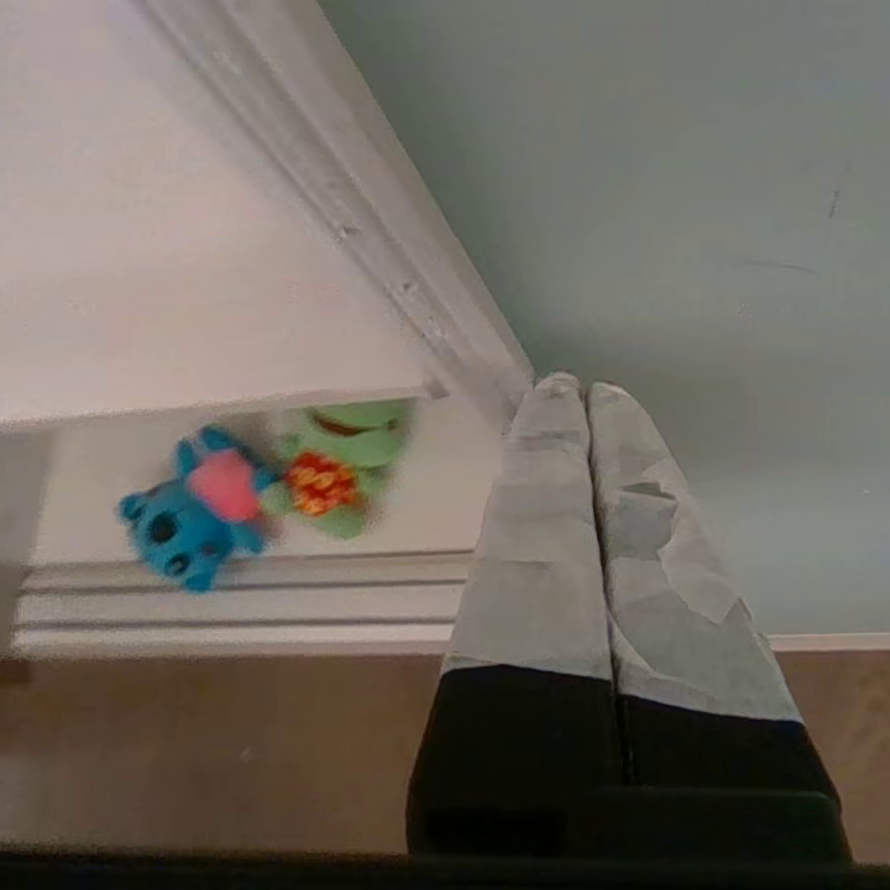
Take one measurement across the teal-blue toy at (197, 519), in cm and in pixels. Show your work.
True size ≈ 16.5 cm
Edge pixels: (150, 566), (258, 459)
Apparent size = √((258 − 150)² + (566 − 459)²) = 152 px
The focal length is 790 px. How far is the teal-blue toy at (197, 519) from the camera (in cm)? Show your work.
Distance = focal length × true size ÷ apparent size = 790 × 16.5 ÷ 152 = 85.8 cm
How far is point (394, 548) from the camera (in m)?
0.892
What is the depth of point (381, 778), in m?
0.896
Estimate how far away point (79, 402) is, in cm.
44.8
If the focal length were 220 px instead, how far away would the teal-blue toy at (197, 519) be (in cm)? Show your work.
Distance = focal length × true size ÷ apparent size = 220 × 16.5 ÷ 152 = 23.9 cm
